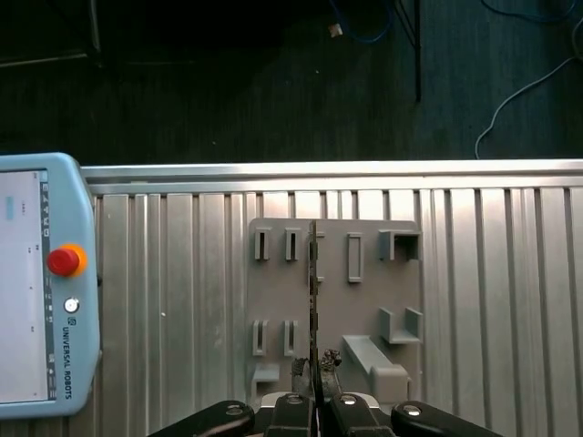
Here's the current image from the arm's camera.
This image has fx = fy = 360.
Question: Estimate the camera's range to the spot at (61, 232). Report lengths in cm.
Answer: 39.7 centimetres

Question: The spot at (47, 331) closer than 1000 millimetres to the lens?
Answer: yes

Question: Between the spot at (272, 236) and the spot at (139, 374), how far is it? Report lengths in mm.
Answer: 231 millimetres

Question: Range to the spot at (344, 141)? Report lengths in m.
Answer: 1.281 metres

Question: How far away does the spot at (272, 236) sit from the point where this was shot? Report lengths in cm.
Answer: 43.8 centimetres

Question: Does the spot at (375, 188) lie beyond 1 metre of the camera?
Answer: no

